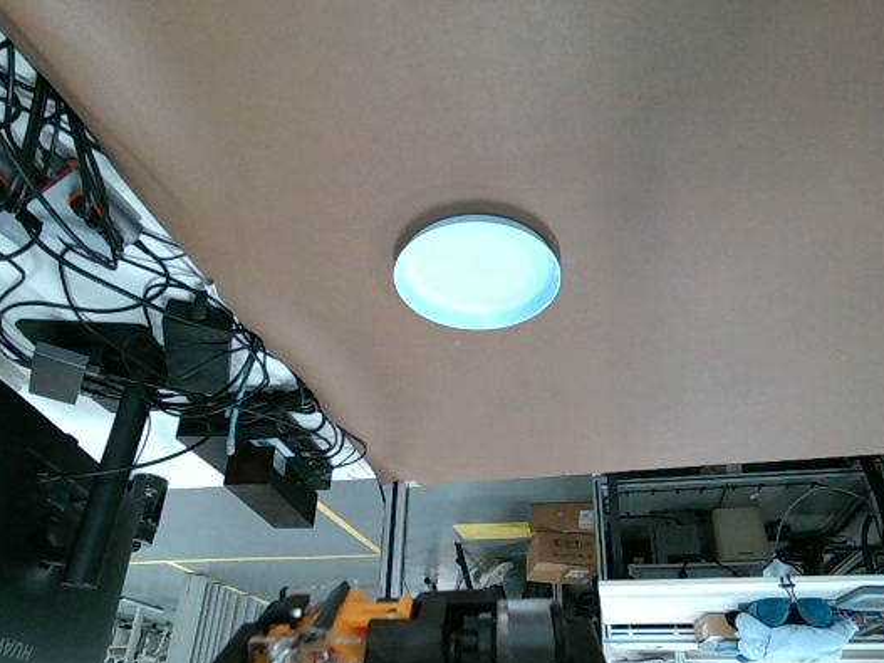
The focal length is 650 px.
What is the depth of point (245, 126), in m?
0.57
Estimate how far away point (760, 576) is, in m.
2.08
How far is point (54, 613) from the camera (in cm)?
84.6
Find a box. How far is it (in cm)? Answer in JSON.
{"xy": [562, 558], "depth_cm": 334.5}
